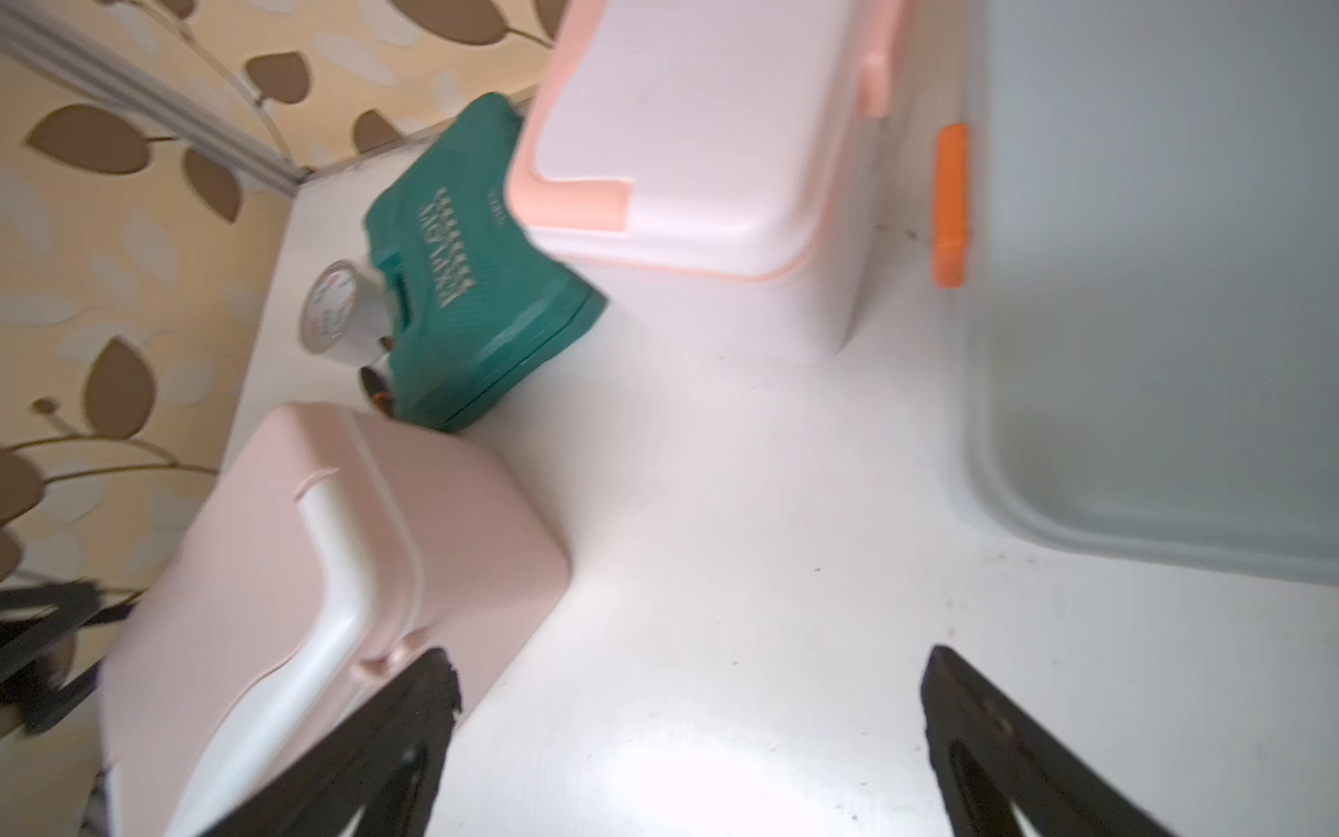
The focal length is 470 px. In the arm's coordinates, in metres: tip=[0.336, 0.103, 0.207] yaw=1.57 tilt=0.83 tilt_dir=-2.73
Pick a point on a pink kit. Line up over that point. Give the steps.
Pink kit: at (326, 564)
Going straight down, the gripper lands at: (819, 602)
Error right in the picture: about -0.201 m
Error up in the picture: about 0.017 m
Picture right, in the arm's axes = (cos(yaw), sin(yaw)) = (cos(1.57), sin(1.57)) = (0.001, 1.000)
Picture up, in the arm's axes = (-sin(yaw), cos(yaw)) = (-1.000, 0.001)
Move = error right * picture right + error up * picture up = -0.201 * (0.001, 1.000) + 0.017 * (-1.000, 0.001) = (-0.017, -0.201) m
Target = tip + move = (0.336, 0.103) + (-0.017, -0.201) = (0.319, -0.098) m
Length of the move = sqrt((-0.017)^2 + (-0.201)^2) = 0.202 m
Lined up before the move (within 0.02 m)? 0.202 >= 0.02, so no
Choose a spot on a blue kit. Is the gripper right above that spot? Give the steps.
Blue kit: at (1160, 291)
Going straight down, the gripper lands at: (819, 602)
Error right in the picture: about 0.109 m
Error up in the picture: about 0.082 m
Picture right, in the arm's axes = (cos(yaw), sin(yaw)) = (cos(1.57), sin(1.57)) = (0.001, 1.000)
Picture up, in the arm's axes = (-sin(yaw), cos(yaw)) = (-1.000, 0.001)
Move = error right * picture right + error up * picture up = 0.109 * (0.001, 1.000) + 0.082 * (-1.000, 0.001) = (-0.082, 0.109) m
Target = tip + move = (0.336, 0.103) + (-0.082, 0.109) = (0.254, 0.212) m
Length of the move = sqrt((-0.082)^2 + 0.109^2) = 0.136 m
Lined up (within 0.02 m)? 0.136 >= 0.02, so no
